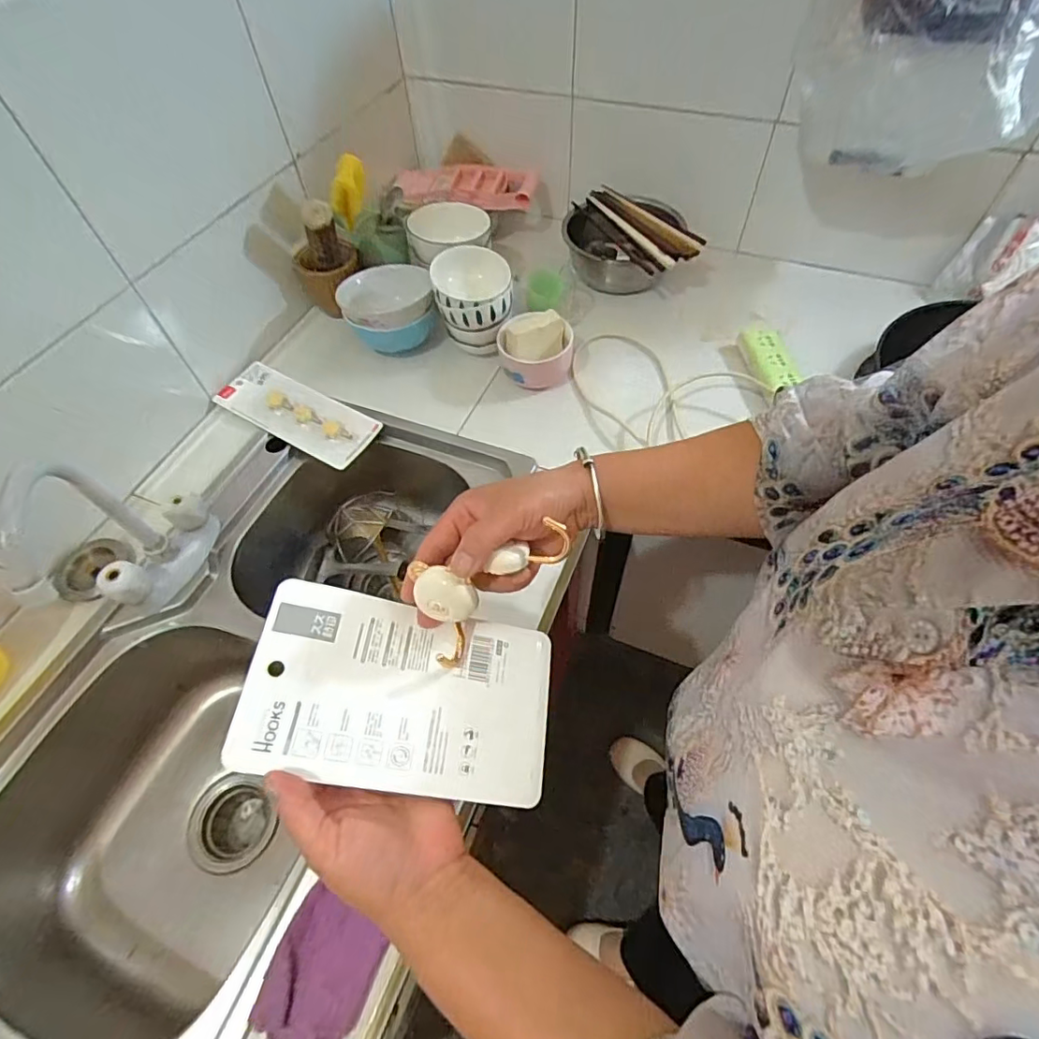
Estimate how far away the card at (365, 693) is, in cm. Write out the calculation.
Opposite edges: (245, 677), (547, 714)
Actual span ≈ 20.5 cm
Apparent span = √((547 − 245)² + (714 − 677)²) = 304 px
Focal length ≈ 550 px
Depth = focal length × actual span ÷ apparent span = 550 × 20.5 ÷ 304 = 37.1 cm
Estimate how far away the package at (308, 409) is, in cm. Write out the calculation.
Opposite edges: (230, 382), (365, 449)
Actual span ≈ 22.3 cm
Apparent span = √((365 − 230)² + (449 − 382)²) = 151 px
Depth = focal length × actual span ÷ apparent span = 550 × 22.3 ÷ 151 = 81.2 cm
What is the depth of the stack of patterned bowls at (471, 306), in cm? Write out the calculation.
Opposite edges: (472, 245), (472, 353)
Actual span ≈ 16.4 cm
Apparent span = 353 − 245 = 108 px
Depth = focal length × actual span ÷ apparent span = 550 × 16.4 ÷ 108 = 83.5 cm
